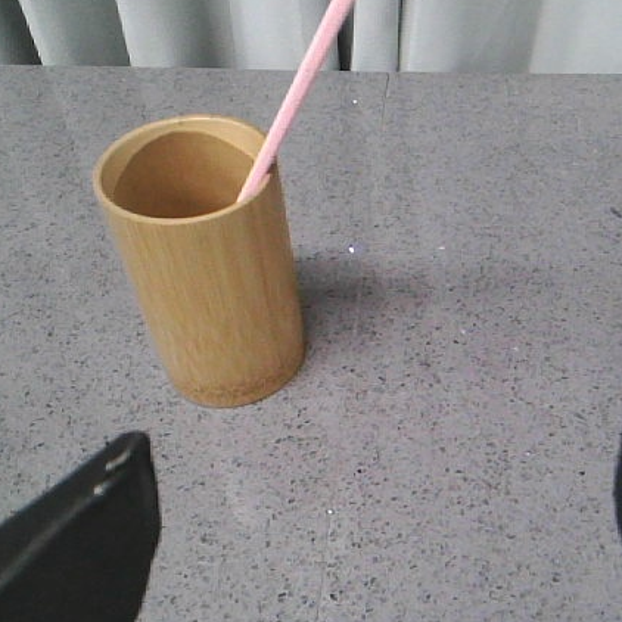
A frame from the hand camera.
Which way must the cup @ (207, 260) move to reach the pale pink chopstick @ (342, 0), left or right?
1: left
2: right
2

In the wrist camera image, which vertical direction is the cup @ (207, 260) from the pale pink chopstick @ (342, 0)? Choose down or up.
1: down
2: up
1

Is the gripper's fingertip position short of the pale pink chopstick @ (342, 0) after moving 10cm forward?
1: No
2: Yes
2

